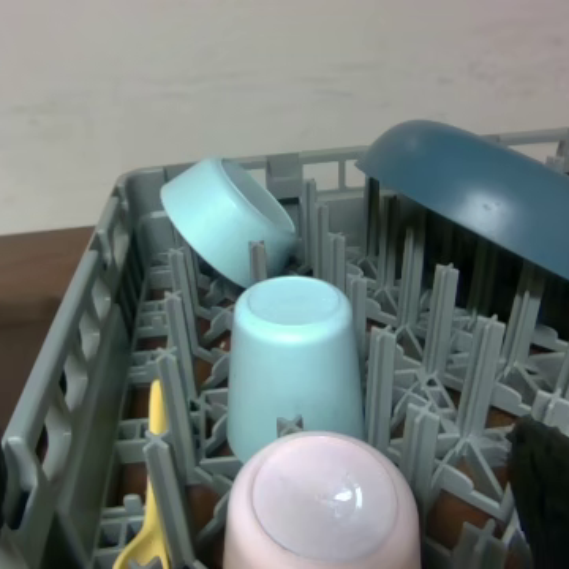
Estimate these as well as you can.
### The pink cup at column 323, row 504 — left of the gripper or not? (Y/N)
N

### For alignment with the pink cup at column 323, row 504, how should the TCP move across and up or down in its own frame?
2.3 cm to the right and 5.2 cm down

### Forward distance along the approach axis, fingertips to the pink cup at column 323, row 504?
3.9 cm

